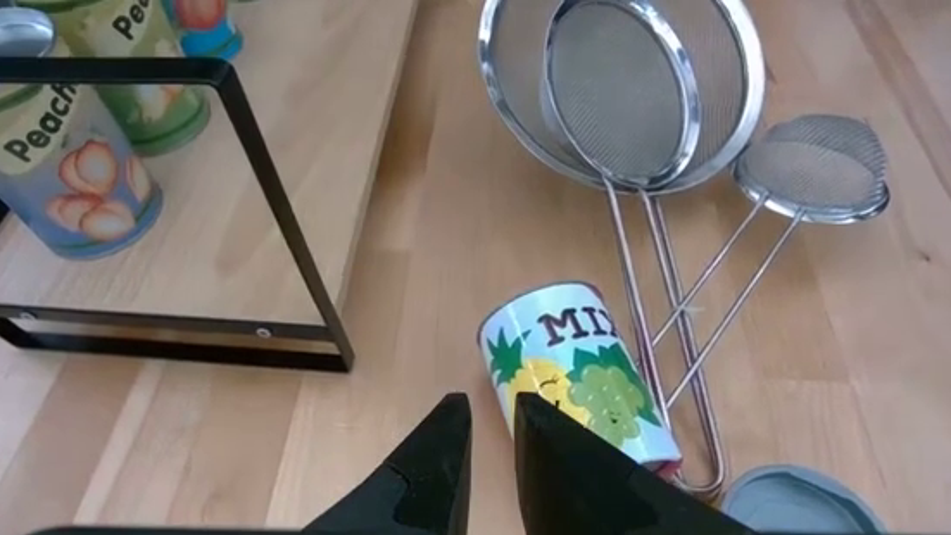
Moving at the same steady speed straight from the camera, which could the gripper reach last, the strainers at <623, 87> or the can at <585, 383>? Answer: The strainers.
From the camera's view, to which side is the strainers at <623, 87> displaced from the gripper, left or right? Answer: Right.
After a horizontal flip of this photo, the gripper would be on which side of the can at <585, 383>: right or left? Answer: Right.
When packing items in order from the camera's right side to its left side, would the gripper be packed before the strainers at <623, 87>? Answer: No.
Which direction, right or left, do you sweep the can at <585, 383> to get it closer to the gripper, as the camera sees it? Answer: Left.
